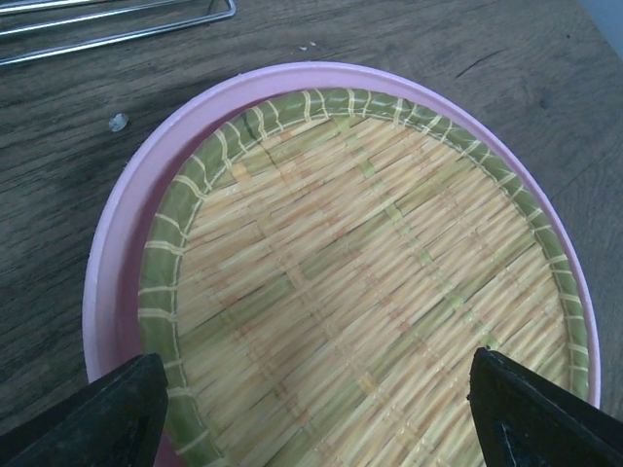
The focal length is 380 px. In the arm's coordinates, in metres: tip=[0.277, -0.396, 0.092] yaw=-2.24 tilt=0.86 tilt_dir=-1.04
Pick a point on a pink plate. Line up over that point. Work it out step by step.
Pink plate: pixel (111, 341)
Spot straight below the gripper: (275, 376)
Error right in the picture ~ -0.050 m
Error up in the picture ~ 0.009 m
Picture right, in the arm's axes = (cos(yaw), sin(yaw)) = (cos(-2.24), sin(-2.24)) = (-0.620, -0.784)
Picture up, in the arm's axes = (-sin(yaw), cos(yaw)) = (0.784, -0.620)
Move = error right * picture right + error up * picture up = -0.050 * (-0.620, -0.784) + 0.009 * (0.784, -0.620) = (0.038, 0.034) m
Target = tip + move = (0.277, -0.396) + (0.038, 0.034) = (0.315, -0.362) m
Distance to move = sqrt(0.038**2 + 0.034**2) = 0.051 m
Already lined up (within 0.02 m)? 0.051 >= 0.02, so no
